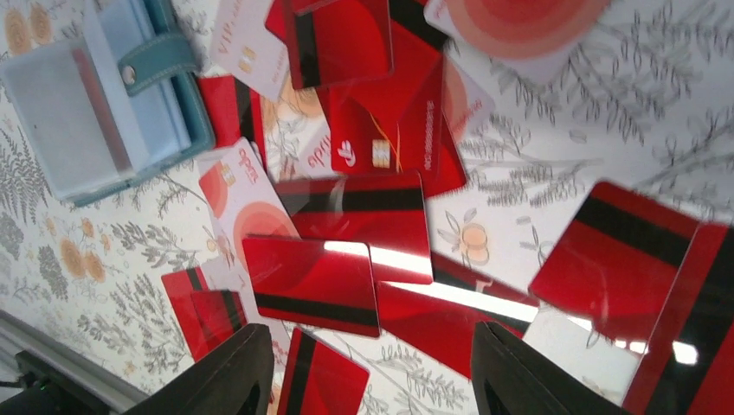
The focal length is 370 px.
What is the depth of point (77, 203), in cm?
28.3
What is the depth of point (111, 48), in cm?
22.4
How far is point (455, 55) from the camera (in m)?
0.143
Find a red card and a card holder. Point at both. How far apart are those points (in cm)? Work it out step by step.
Red card: pixel (325, 382), depth ≈ 22.4 cm
Card holder: pixel (106, 97), depth ≈ 24.1 cm
Offset in the image plane ≈ 23.1 cm
Depth offset = 24.1 - 22.4 = 1.7 cm
Total distance = √(offset in the image plane² + depth offset²) = √(23.1² + 1.7²) = 23.2 cm
